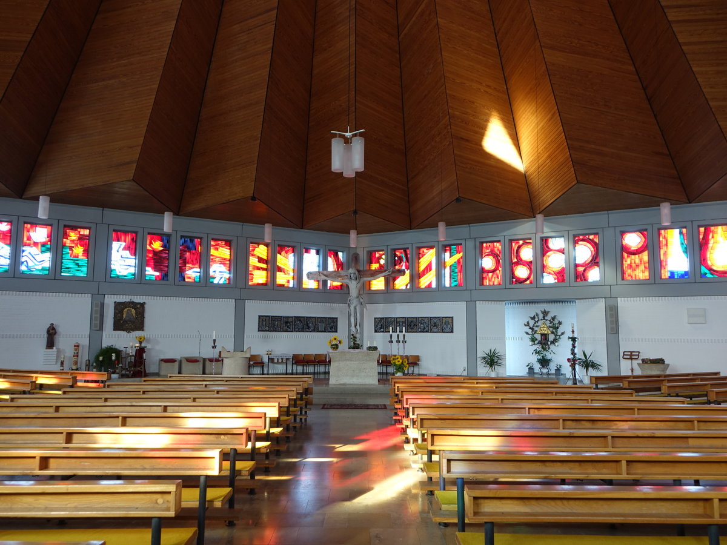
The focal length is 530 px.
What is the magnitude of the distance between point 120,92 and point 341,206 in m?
6.36

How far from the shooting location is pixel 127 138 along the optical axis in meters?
12.3

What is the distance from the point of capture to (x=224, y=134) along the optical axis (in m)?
14.0

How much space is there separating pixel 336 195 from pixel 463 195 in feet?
12.5

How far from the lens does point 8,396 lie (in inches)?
231

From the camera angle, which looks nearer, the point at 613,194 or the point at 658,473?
the point at 658,473

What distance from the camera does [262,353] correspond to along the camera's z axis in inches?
674

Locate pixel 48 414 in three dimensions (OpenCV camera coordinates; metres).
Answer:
(-2.55, 1.15, 4.32)

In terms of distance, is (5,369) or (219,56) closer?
(5,369)

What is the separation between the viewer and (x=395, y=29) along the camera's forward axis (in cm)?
1451

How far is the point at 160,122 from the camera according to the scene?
41.7 feet

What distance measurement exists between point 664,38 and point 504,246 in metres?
7.32

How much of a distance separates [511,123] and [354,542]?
13.1 metres

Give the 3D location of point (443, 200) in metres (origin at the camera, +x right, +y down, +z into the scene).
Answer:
(2.23, -2.02, 14.90)

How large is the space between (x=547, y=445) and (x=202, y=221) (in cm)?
1475

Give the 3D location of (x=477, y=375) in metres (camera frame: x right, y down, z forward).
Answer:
(3.54, 3.18, 16.50)

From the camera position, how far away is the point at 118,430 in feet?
12.0

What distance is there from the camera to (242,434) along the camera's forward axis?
12.2ft

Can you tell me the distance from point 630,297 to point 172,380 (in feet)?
40.0

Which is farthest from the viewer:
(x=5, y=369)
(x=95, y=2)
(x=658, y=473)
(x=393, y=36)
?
(x=393, y=36)

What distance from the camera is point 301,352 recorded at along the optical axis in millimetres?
17750

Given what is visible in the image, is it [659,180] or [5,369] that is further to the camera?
[659,180]

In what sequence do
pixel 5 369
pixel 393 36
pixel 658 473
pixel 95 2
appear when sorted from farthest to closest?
pixel 393 36
pixel 95 2
pixel 5 369
pixel 658 473
